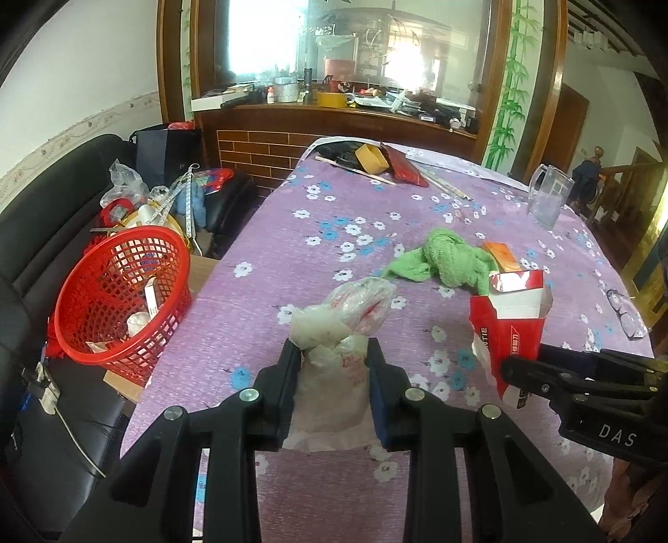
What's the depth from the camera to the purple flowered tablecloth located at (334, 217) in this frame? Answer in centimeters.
approximately 38.7 centimeters
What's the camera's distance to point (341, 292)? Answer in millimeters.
approximately 131 millimeters
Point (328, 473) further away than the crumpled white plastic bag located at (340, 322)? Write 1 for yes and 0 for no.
1
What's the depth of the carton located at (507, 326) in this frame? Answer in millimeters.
approximately 133 millimeters
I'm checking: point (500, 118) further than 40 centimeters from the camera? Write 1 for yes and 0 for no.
1
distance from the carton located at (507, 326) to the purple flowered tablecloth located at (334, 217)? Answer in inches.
approximately 11.9 inches
